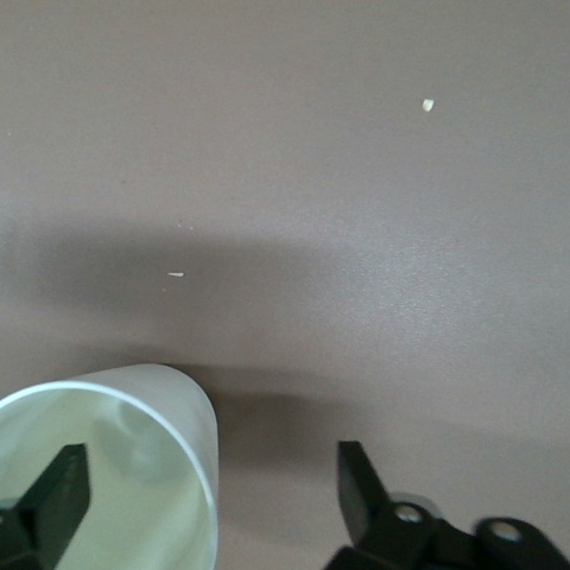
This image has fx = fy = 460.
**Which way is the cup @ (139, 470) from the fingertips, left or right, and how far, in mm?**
Best guess: 34 millimetres left.

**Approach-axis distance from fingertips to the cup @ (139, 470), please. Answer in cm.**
Close to 3.4 centimetres.

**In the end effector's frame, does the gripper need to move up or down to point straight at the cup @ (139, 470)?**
It's down.

